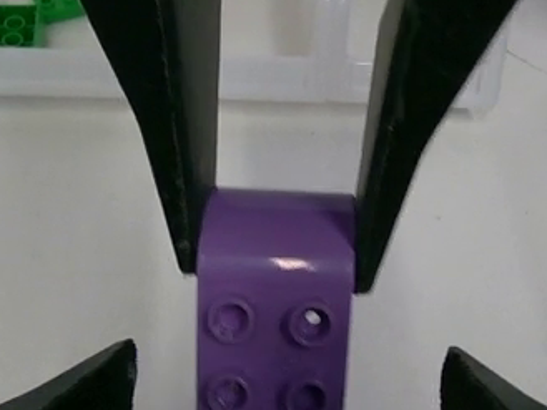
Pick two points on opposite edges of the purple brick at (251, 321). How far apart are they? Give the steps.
True size ≈ 3.0 cm
Edge pixels: (198, 319), (347, 327)
Size in the image = √((347 - 198)² + (327 - 319)²) = 149 px
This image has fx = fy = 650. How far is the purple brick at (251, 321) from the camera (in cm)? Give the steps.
Depth = focal length · true size / size in the image = 650 · 3.0 / 149 = 13.1 cm
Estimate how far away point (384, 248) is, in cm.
13.3
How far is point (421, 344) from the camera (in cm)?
39.5
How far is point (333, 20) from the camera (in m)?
0.414
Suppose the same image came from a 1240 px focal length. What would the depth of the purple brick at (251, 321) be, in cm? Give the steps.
Depth = focal length · true size / size in the image = 1240 · 3.0 / 149 = 25.0 cm
